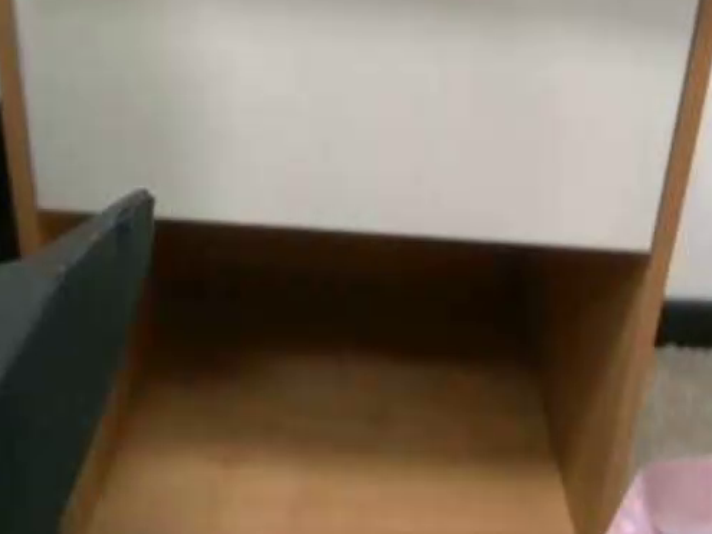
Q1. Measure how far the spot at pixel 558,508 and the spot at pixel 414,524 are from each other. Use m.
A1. 0.114 m

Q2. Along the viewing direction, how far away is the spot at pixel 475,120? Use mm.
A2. 377 mm

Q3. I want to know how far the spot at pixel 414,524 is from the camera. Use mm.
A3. 537 mm

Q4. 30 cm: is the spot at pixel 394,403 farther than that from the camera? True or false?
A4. true

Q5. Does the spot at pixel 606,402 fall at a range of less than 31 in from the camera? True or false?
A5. true

